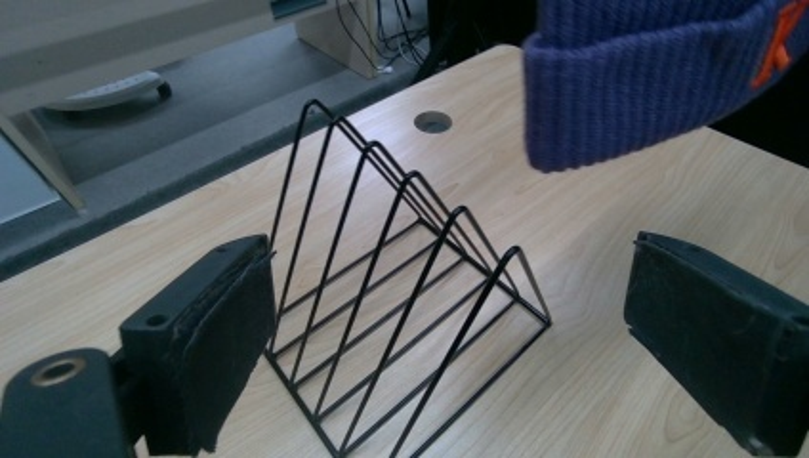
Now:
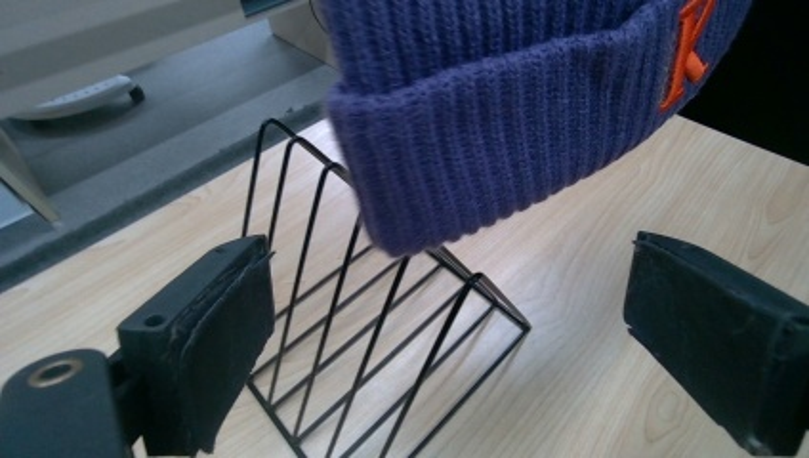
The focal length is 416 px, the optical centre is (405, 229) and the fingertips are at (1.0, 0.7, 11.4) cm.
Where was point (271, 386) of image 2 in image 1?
[295, 365]
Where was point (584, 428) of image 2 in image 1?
[604, 423]
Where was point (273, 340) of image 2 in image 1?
[300, 320]
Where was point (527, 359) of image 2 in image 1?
[547, 354]
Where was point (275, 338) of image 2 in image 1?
[302, 318]
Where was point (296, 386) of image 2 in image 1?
[320, 365]
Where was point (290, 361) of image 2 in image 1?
[316, 342]
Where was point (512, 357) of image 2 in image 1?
[532, 351]
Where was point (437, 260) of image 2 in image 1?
[460, 254]
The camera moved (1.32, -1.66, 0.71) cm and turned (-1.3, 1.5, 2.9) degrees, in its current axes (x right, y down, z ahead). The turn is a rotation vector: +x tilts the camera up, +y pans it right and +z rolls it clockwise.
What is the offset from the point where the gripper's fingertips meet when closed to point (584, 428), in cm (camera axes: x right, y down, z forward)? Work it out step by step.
Same point in image 1: (604, 423)
Lens distortion: small
Corrected for the turn = (604, 423) rotated by (1.3, -1.5, -2.9) degrees = (598, 400)
Disparity in y = 400 - 428 = -28 px
Pixels from centre = 400 - 229 = 171 px
Depth = (focal length * move down - pixels from centre * move ahead) / disparity = (416 * (-1.66) - 171 * 0.71) / (-28) = (-690.56 - 121.41) / (-28) = -811.97 / (-28) = 29.0 cm
Right of the camera: about 12.7 cm
Down from the camera: about 14.0 cm
Offset = (right, down, depth) - fingertips = (12.7, 14.0, 29.0) - (1.0, 0.7, 11.4) = (11.7, 13.3, 17.6) cm
Is that point where the fingertips would close? no
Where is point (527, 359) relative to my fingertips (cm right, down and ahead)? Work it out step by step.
Same point in image 1: (547, 354)
Lens distortion: small
Corrected for the turn = (547, 354) rotated by (1.3, -1.5, -2.9) degrees = (540, 336)
Disparity in y = 336 - 359 = -23 px
Pixels from centre = 336 - 229 = 107 px
Depth = (focal length * move down - pixels from centre * move ahead) / disparity = (416 * (-1.66) - 107 * 0.71) / (-23) = (-690.56 - 75.97) / (-23) = -766.53 / (-23) = 33.3 cm
Right of the camera: about 9.9 cm
Down from the camera: about 10.5 cm
Offset = (right, down, depth) - fingertips = (9.9, 10.5, 33.3) - (1.0, 0.7, 11.4) = (8.9, 9.8, 21.9) cm
Is that point where the fingertips would close? no
